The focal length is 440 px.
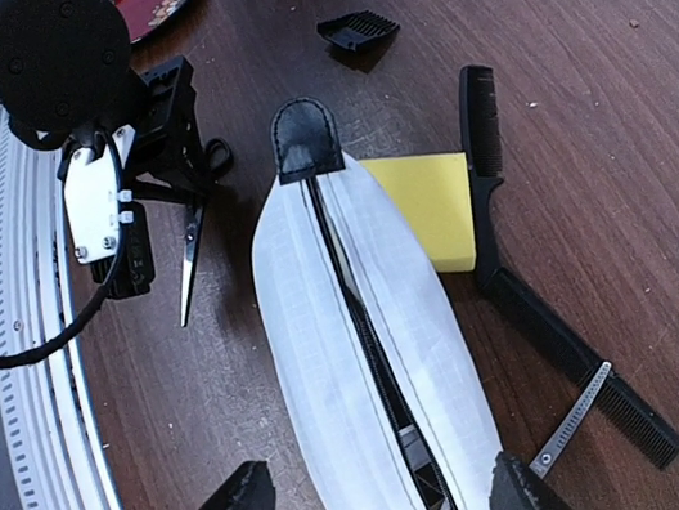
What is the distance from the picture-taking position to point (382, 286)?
18.2 cm

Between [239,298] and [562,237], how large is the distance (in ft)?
0.728

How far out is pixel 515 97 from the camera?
11.81 inches

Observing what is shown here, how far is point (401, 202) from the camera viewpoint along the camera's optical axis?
0.849ft

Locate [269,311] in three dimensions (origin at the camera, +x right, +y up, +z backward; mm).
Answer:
(-31, -25, -191)

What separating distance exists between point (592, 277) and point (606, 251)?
0.021 m

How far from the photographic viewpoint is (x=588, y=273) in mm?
248

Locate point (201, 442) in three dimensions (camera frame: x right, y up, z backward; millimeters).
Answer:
(-96, -127, -271)

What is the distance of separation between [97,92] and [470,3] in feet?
1.102

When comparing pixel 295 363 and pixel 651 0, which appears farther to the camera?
pixel 651 0

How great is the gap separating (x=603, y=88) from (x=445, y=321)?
0.253 meters

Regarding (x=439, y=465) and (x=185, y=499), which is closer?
(x=439, y=465)

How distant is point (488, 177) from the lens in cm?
28.2

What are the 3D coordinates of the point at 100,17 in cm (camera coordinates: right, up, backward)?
(-9.0, 8.7, -12.9)

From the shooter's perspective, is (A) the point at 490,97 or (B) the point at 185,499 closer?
(B) the point at 185,499

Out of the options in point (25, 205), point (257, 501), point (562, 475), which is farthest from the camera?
point (25, 205)

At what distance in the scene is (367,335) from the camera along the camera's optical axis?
0.574 feet

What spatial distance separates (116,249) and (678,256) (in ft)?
1.148

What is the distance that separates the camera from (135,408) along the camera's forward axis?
0.290m

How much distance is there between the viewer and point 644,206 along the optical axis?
0.822 ft

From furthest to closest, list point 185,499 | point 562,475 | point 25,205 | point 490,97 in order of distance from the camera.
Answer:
point 25,205 → point 490,97 → point 185,499 → point 562,475

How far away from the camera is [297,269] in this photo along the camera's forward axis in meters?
0.185

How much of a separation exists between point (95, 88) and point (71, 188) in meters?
0.103
